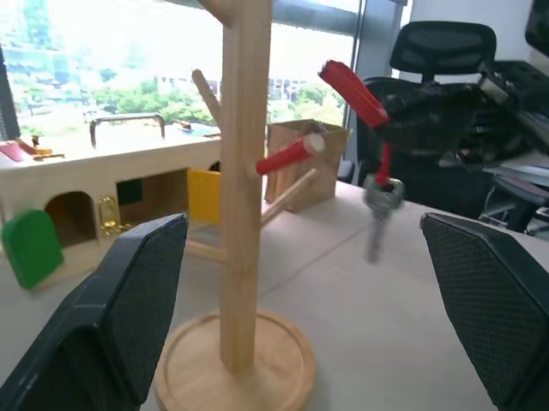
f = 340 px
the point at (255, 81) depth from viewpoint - 7 in
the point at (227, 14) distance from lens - 7 in
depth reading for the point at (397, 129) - 8 in
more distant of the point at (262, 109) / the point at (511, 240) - the point at (262, 109)
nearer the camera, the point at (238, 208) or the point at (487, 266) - the point at (487, 266)
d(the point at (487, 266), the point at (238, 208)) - 6 in
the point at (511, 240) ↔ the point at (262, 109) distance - 6 in
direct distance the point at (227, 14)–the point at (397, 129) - 4 in
